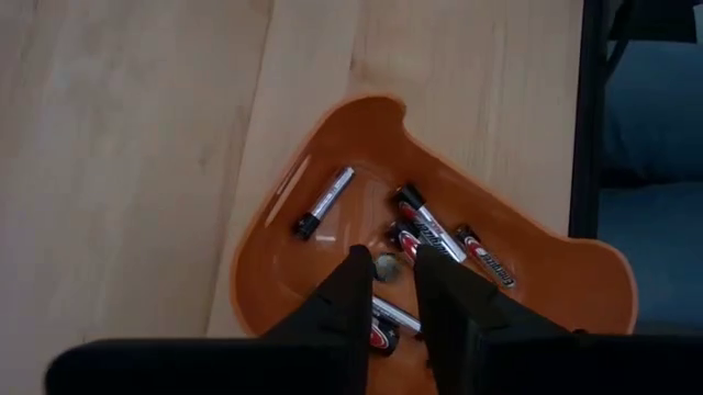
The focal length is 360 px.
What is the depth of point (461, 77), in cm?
21.1
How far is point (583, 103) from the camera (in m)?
0.229
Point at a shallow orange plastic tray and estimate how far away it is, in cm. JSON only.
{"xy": [575, 286], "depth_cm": 16.8}
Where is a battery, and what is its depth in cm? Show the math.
Position in the image: (309, 223)
Endpoints: (297, 236), (352, 168)
Size in pixels = √((352 - 297)² + (236 - 168)²) = 87 px
Physical size ≈ 4.3 cm
Depth = focal length · physical size / size in pixels = 360 · 4.3 / 87 = 17.8 cm
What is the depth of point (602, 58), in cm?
23.5
